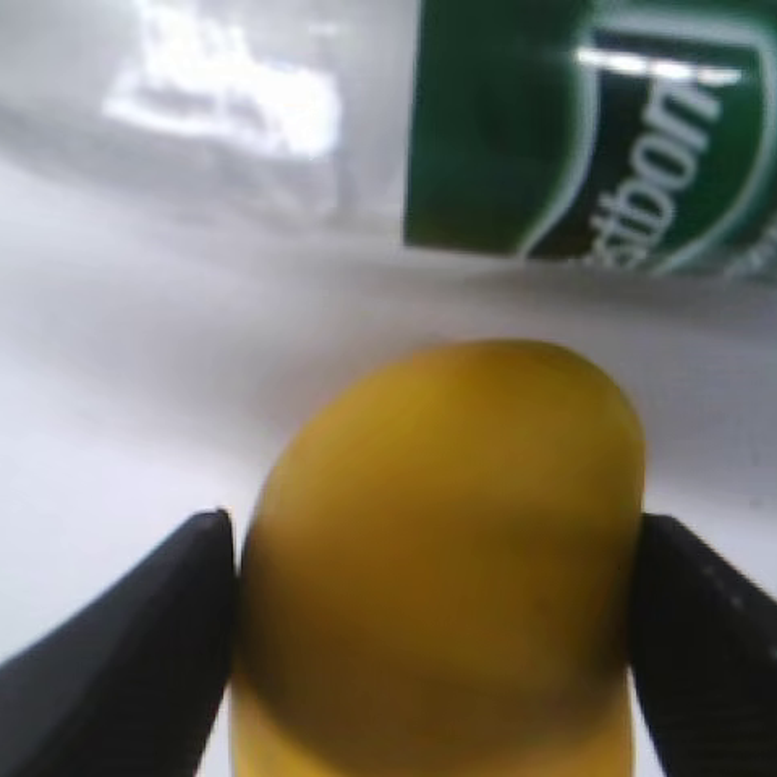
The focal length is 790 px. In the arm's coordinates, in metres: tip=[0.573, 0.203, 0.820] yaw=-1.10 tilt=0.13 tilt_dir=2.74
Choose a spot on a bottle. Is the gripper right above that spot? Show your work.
Bottle: pixel (724, 138)
Going straight down, the gripper lands at: (428, 571)
Error right in the picture ≈ 0.029 m
Error up in the picture ≈ 0.066 m
Picture right, in the arm's axes = (cos(yaw), sin(yaw)) = (cos(-1.10), sin(-1.10)) = (0.454, -0.891)
Picture up, in the arm's axes = (-sin(yaw), cos(yaw)) = (0.891, 0.454)
Move = error right × picture right + error up × picture up = 0.029 × (0.454, -0.891) + 0.066 × (0.891, 0.454) = (0.072, 0.004) m
Goal = tip + move = (0.573, 0.203) + (0.072, 0.004) = (0.645, 0.207) m
Distance to move = √(0.072² + 0.004²) = 0.072 m
Lined up (within 0.02 m)? 0.072 ≥ 0.02, so no
